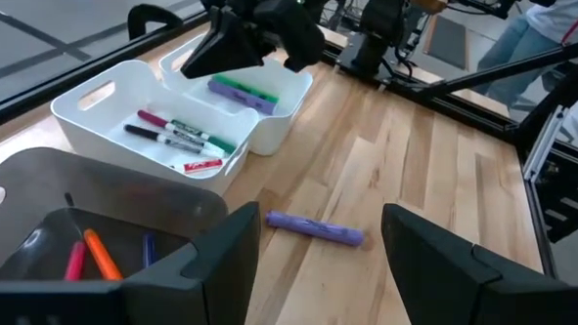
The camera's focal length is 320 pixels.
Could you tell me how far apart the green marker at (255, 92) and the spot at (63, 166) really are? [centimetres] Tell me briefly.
The estimated distance from the spot at (63, 166) to the green marker at (255, 92) is 31.0 cm.
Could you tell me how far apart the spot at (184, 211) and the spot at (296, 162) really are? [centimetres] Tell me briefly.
The estimated distance from the spot at (296, 162) to the spot at (184, 211) is 19.5 cm.
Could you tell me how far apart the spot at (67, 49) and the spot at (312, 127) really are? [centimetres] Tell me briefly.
The estimated distance from the spot at (312, 127) to the spot at (67, 49) is 217.1 cm.
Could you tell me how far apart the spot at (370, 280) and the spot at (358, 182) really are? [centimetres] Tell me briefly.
The estimated distance from the spot at (358, 182) to the spot at (370, 280) is 15.4 cm.
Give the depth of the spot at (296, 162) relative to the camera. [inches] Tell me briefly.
The spot at (296, 162) has a depth from the camera of 18.6 in.
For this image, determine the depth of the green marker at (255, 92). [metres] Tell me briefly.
Seen from the camera, the green marker at (255, 92) lies at a depth of 0.543 m.
